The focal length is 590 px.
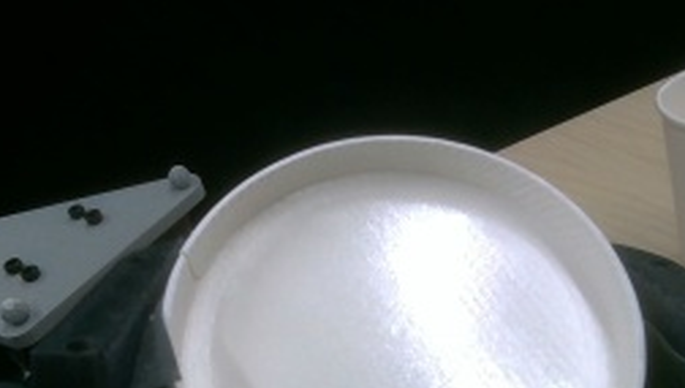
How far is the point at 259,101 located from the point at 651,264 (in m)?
0.509

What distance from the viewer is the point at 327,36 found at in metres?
0.567

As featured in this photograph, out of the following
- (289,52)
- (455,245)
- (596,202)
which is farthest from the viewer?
(289,52)

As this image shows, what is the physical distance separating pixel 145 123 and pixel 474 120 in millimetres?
331

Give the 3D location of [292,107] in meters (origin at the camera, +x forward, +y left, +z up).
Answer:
(0.579, 0.049, 0.084)

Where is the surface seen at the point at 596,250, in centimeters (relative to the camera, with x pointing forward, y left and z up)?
(8.0, -3.5, -0.8)

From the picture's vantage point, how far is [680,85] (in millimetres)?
317

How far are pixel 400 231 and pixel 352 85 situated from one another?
51.2cm

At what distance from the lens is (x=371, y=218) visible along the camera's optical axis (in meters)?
0.087

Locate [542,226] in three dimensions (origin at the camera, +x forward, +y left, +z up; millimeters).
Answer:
(84, -28, -5)

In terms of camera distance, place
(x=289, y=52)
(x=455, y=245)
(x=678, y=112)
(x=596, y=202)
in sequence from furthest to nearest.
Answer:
(x=289, y=52) > (x=596, y=202) > (x=678, y=112) > (x=455, y=245)

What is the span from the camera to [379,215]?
0.287 ft

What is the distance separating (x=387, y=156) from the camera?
0.092 meters

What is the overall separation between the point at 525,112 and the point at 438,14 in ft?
0.482

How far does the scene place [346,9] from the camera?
22.14 inches

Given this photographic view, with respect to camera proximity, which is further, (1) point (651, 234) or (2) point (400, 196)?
(1) point (651, 234)

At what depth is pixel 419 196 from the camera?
8.9cm

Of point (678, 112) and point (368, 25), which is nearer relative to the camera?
point (678, 112)

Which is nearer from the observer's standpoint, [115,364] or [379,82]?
[115,364]

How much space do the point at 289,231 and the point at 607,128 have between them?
0.484 m

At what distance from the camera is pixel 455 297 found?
8.1 cm

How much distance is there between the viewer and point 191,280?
80mm

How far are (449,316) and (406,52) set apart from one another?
0.529 meters
